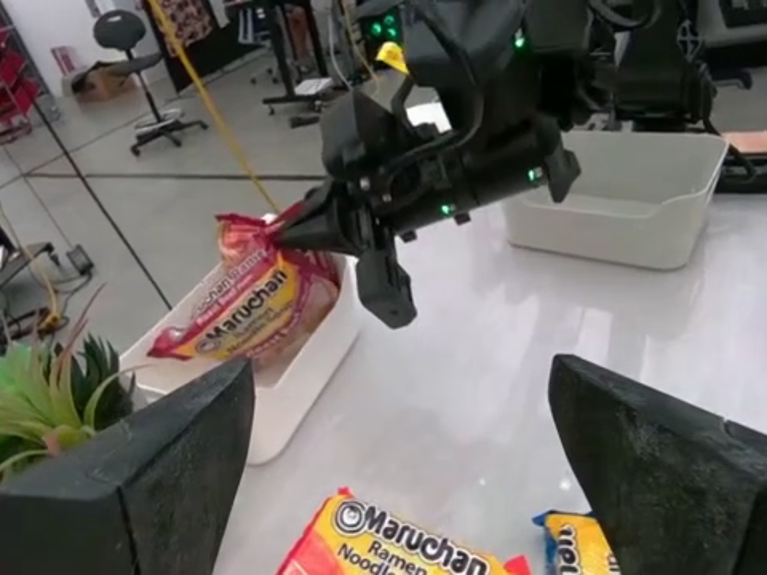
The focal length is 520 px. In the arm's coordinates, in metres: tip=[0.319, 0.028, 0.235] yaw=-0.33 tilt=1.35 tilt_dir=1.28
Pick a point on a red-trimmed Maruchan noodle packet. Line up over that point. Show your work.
Red-trimmed Maruchan noodle packet: at (235, 296)
Where the gripper would land: below the image
Gap right in the image ≈ -0.142 m
Gap up in the image ≈ 0.282 m
Image right, in the arm's axes = (cos(yaw), sin(yaw)) = (cos(-0.33), sin(-0.33)) = (0.946, -0.324)
Image up, in the arm's axes = (-sin(yaw), cos(yaw)) = (0.324, 0.946)
Move = gap right * image right + gap up * image up = -0.142 * (0.946, -0.324) + 0.282 * (0.324, 0.946) = (-0.043, 0.313) m
New position = tip + move = (0.319, 0.028) + (-0.043, 0.313) = (0.276, 0.341) m
Length of the move = sqrt((-0.043)^2 + 0.313^2) = 0.316 m
Already lined up (within 0.02 m)? 0.316 >= 0.02, so no
